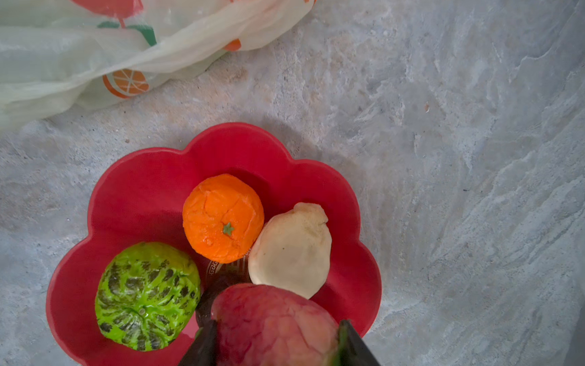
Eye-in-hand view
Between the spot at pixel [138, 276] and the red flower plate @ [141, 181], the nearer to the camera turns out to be the spot at pixel [138, 276].
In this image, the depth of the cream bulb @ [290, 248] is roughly seventeen centimetres.
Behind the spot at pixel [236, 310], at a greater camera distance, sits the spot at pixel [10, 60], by five centimetres.
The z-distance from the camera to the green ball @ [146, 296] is fourteen centimetres.
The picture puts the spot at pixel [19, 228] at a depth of nineteen centimetres.
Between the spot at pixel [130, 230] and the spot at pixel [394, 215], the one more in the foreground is the spot at pixel [130, 230].
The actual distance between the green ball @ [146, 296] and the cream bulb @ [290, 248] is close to ten centimetres.
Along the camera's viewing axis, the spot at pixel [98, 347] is sixteen centimetres out.
